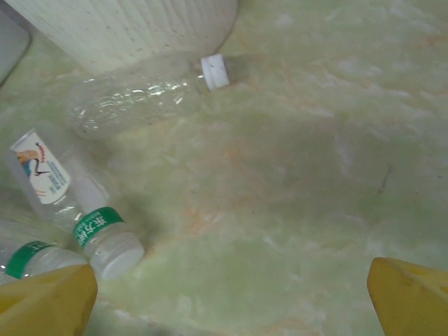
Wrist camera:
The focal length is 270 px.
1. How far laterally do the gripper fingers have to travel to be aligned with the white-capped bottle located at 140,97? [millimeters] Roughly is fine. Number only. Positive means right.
-82
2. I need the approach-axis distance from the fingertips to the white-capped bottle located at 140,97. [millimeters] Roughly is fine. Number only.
189
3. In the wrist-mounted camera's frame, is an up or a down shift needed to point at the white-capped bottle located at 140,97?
up
